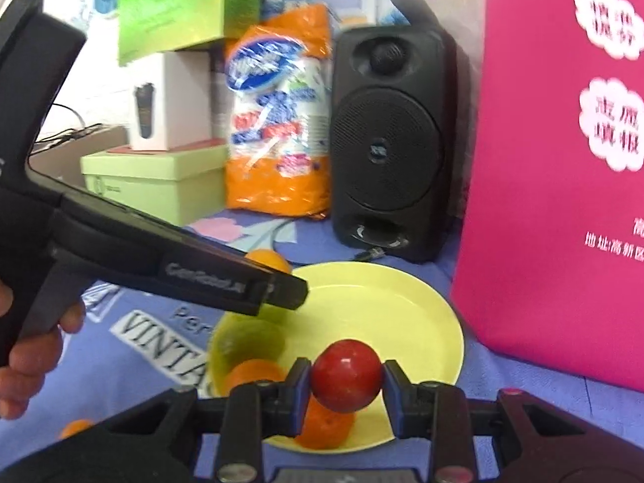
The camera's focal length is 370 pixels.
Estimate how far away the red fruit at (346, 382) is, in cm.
13.7
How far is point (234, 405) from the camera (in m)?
0.081
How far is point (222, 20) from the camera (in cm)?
35.9
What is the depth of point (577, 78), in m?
0.205
